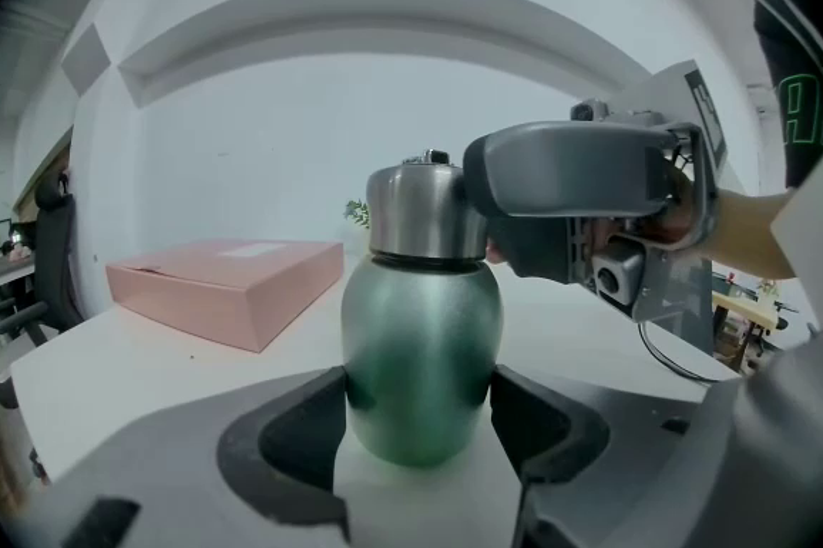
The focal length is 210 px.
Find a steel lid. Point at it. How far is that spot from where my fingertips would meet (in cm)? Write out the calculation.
Where the fingertips would meet: at (431, 363), depth: about 11.0 cm
Steel lid: at (419, 209), depth: about 6.2 cm
Ahead = object depth - fingertip depth = 6.2 - 11.0 = -4.8 cm
Right of the fingertips: about -0.7 cm
Down from the fingertips: about -7.0 cm
Distance = sqrt(ahead^2 + right^2 + down^2) = sqrt((-4.8)^2 + (-0.7)^2 + (-7.0)^2) = 8.5 cm
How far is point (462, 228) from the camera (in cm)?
6.4
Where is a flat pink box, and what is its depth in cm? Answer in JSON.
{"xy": [232, 282], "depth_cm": 14.4}
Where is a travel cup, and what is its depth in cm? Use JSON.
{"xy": [422, 343], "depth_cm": 6.2}
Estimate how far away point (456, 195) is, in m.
0.06
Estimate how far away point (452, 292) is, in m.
0.06
